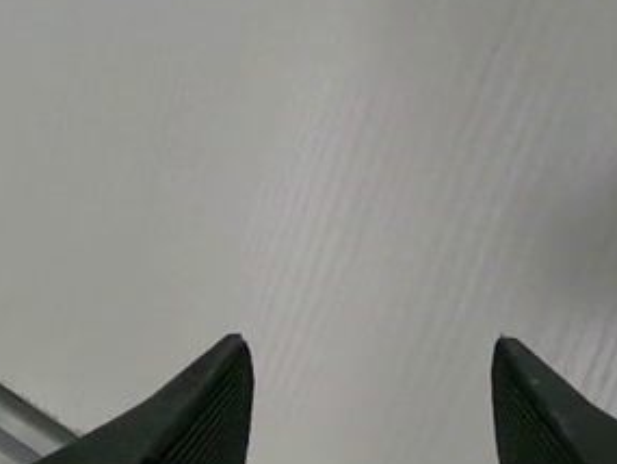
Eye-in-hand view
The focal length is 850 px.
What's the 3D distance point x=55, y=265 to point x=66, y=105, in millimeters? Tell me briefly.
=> I'd say 63 millimeters.
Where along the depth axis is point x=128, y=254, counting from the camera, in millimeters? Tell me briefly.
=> Somewhere near 322 millimeters.
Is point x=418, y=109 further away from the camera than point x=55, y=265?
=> No.
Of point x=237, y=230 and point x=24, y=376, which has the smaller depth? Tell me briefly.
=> Point x=237, y=230, I think.
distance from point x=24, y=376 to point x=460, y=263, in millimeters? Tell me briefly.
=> Best guess: 198 millimeters.
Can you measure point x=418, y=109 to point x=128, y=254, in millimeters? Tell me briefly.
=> Looks like 128 millimeters.
